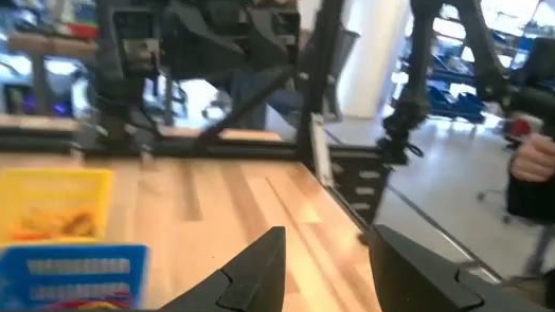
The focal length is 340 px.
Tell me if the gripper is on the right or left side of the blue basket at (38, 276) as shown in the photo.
right
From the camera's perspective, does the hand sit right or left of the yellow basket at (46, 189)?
right
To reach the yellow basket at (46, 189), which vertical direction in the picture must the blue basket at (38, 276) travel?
up
